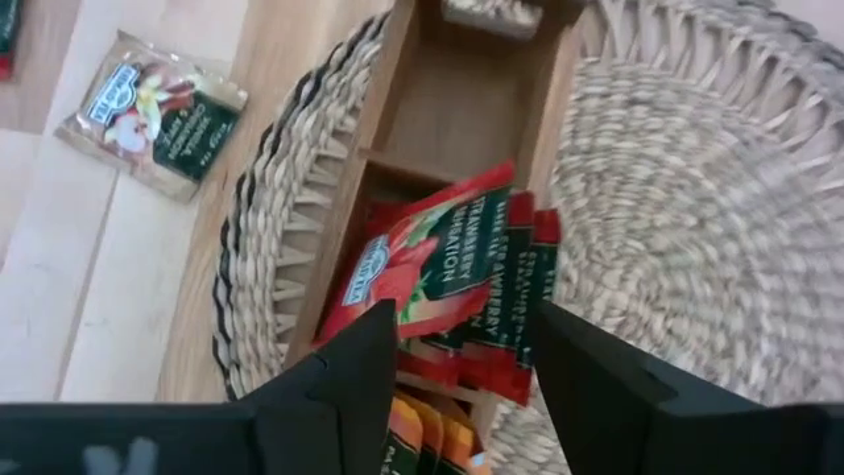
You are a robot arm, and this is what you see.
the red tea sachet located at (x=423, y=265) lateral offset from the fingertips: left 1.0 centimetres
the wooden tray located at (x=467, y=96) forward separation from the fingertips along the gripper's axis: 13.1 centimetres
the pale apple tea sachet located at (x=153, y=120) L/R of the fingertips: left
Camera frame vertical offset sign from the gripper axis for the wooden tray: up
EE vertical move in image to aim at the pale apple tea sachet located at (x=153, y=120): up
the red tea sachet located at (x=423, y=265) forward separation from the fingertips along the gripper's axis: 3.4 centimetres
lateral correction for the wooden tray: right 1.2 centimetres
